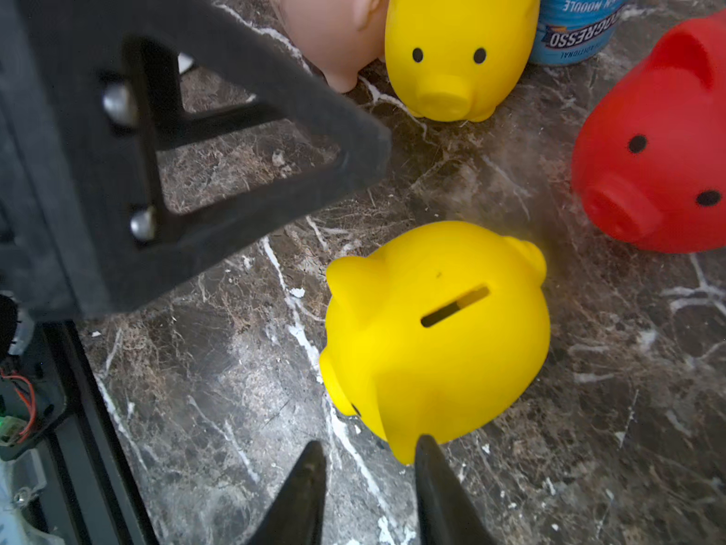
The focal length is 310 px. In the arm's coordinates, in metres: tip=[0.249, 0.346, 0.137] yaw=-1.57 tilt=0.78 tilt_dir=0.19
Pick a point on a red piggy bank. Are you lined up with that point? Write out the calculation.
Red piggy bank: at (695, 156)
Spot straight below the gripper: (383, 441)
Error right in the image ≈ 0.136 m
Error up in the image ≈ 0.109 m
Image right, in the arm's axes = (cos(yaw), sin(yaw)) = (cos(-1.57), sin(-1.57)) = (0.001, -1.000)
Image up, in the arm's axes = (-sin(yaw), cos(yaw)) = (1.000, 0.001)
Move = error right × image right + error up × image up = 0.136 × (0.001, -1.000) + 0.109 × (1.000, 0.001) = (0.109, -0.136) m
Goal = tip + move = (0.249, 0.346) + (0.109, -0.136) = (0.358, 0.210) m
Distance to move = √(0.109² + (-0.136)²) = 0.174 m
Lined up (within 0.02 m)? 0.174 ≥ 0.02, so no
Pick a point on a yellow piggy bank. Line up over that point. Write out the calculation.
Yellow piggy bank: at (437, 325)
Spot straight below the gripper: (383, 441)
Error right in the image ≈ 0.022 m
Error up in the image ≈ 0.040 m
Image right, in the arm's axes = (cos(yaw), sin(yaw)) = (cos(-1.57), sin(-1.57)) = (0.001, -1.000)
Image up, in the arm's axes = (-sin(yaw), cos(yaw)) = (1.000, 0.001)
Move = error right × image right + error up × image up = 0.022 × (0.001, -1.000) + 0.040 × (1.000, 0.001) = (0.040, -0.022) m
Goal = tip + move = (0.249, 0.346) + (0.040, -0.022) = (0.289, 0.324) m
Distance to move = √(0.040² + (-0.022)²) = 0.046 m
Lined up before moving (within 0.02 m)? 0.046 ≥ 0.02, so no
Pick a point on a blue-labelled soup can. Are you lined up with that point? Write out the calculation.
Blue-labelled soup can: at (577, 26)
Spot straight below the gripper: (383, 441)
Error right in the image ≈ 0.132 m
Error up in the image ≈ 0.248 m
Image right, in the arm's axes = (cos(yaw), sin(yaw)) = (cos(-1.57), sin(-1.57)) = (0.001, -1.000)
Image up, in the arm's axes = (-sin(yaw), cos(yaw)) = (1.000, 0.001)
Move = error right × image right + error up × image up = 0.132 × (0.001, -1.000) + 0.248 × (1.000, 0.001) = (0.248, -0.132) m
Goal = tip + move = (0.249, 0.346) + (0.248, -0.132) = (0.497, 0.214) m
Distance to move = √(0.248² + (-0.132)²) = 0.281 m
Lined up (within 0.02 m)? 0.281 ≥ 0.02, so no
